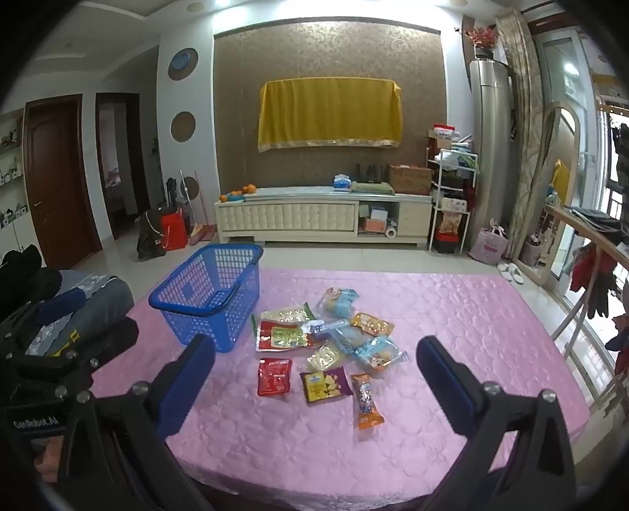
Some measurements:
Am I right that the spot at (489,177) is closer to the camera than the spot at (176,187), or not? Yes or no? Yes.
Give the depth of the spot at (422,219) relative to the camera. Give it in feet. Around 5.6 ft.
Guess how far the spot at (212,265) is from the lens. Give it in feet. Around 1.9 ft.
Need the farther of the spot at (292,392) and the spot at (515,249) from the camera. The spot at (515,249).
distance from the spot at (489,177) to the spot at (515,249)? Give it in feet. Around 2.1 ft.
